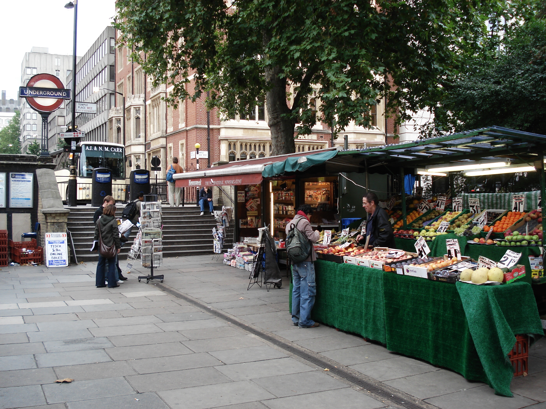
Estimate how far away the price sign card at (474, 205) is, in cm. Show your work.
Edge pixels: (473, 197), (475, 213)
True span ~ 30.0 cm
Span in pixels = sqrt((475 - 473)**2 + (213 - 197)**2) = 16 px
Focal length ~ 470 px
Distance from the camera = focal length * true span / span in pixels = 470 * 30.0 / 16 = 881.2 cm
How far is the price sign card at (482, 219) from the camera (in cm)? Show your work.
Edge pixels: (486, 213), (478, 224)
True span ~ 23.4 cm
Span in pixels = sqrt((486 - 478)**2 + (224 - 213)**2) = 14 px
Distance from the camera = focal length * true span / span in pixels = 470 * 23.4 / 14 = 785.6 cm
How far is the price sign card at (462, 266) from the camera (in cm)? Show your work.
Edge pixels: (448, 267), (477, 265)
True span ~ 34.3 cm
Span in pixels = sqrt((477 - 448)**2 + (267 - 265)**2) = 29 px
Distance from the camera = focal length * true span / span in pixels = 470 * 34.3 / 29 = 555.9 cm
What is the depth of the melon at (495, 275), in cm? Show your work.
Edge pixels: (487, 274), (503, 274)
True span ~ 17.4 cm
Span in pixels = 503 - 487 = 16 px
Distance from the camera = focal length * true span / span in pixels = 470 * 17.4 / 16 = 511.1 cm
